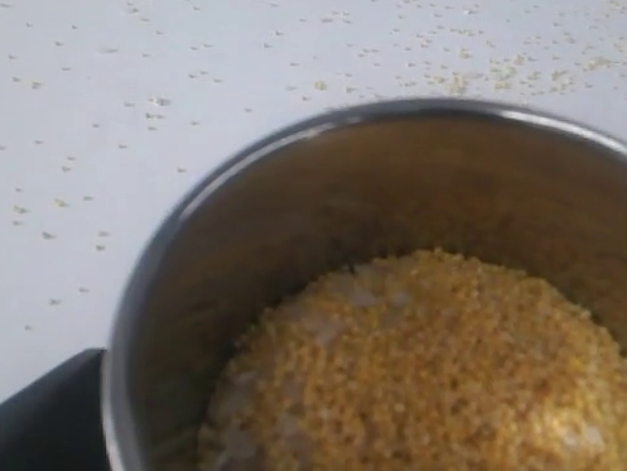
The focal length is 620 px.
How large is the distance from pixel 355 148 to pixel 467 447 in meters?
0.041

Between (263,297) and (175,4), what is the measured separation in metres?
0.194

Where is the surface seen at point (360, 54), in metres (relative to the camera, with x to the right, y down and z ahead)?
(0.017, -0.065, 0.224)

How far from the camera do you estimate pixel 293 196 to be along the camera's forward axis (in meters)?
0.083

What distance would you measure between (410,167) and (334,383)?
0.103 feet

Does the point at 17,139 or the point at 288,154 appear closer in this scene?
the point at 288,154

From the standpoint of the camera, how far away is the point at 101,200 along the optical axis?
18.0 centimetres

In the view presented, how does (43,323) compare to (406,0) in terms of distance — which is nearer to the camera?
(43,323)

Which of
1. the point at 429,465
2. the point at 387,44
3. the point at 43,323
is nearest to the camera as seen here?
the point at 429,465

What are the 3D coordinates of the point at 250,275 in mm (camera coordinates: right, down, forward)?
(-9, 6, 86)

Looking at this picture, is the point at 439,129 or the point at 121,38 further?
the point at 121,38

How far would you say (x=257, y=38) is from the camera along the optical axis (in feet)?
0.763

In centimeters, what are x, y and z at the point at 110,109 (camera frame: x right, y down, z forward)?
(-6.6, -4.1, 20.7)

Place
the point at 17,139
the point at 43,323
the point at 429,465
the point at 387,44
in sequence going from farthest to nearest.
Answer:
the point at 387,44 > the point at 17,139 > the point at 43,323 > the point at 429,465

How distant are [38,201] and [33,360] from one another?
53 mm

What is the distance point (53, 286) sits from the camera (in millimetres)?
160

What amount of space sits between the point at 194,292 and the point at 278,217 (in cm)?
1.6

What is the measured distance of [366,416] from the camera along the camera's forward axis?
0.267ft

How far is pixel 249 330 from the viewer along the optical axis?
92 mm

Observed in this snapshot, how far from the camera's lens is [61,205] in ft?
0.588

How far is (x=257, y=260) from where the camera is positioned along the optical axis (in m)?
0.086

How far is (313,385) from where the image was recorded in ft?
0.276

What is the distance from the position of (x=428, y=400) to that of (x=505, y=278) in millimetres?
24
